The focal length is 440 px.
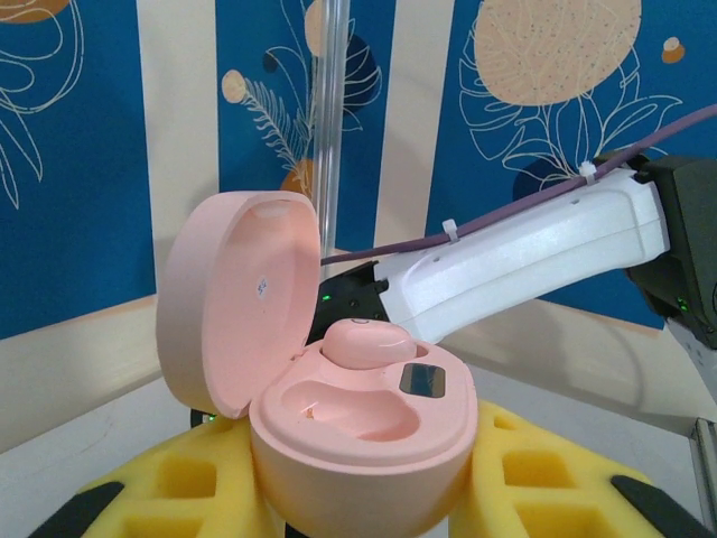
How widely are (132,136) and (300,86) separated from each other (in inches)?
14.20

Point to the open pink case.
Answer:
[359, 438]

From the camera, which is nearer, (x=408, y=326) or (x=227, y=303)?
(x=227, y=303)

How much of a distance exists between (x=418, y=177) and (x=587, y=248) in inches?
23.45

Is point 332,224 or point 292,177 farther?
point 332,224

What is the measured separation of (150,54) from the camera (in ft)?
1.887

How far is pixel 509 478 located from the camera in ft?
0.228

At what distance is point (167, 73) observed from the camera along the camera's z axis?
600 mm

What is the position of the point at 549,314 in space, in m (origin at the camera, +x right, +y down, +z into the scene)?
(0.333, 0.081, 0.768)

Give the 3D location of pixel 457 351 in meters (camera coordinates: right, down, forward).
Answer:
(0.194, 0.164, 0.868)

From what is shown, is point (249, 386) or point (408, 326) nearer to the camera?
point (249, 386)

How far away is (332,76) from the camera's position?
87.0 cm

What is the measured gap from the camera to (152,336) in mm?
674

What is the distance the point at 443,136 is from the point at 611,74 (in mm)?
274

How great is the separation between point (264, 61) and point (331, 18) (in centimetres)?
18.9

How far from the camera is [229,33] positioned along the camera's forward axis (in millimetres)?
670

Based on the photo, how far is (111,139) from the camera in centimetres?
55.6

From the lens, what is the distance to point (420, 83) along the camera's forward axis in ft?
2.634
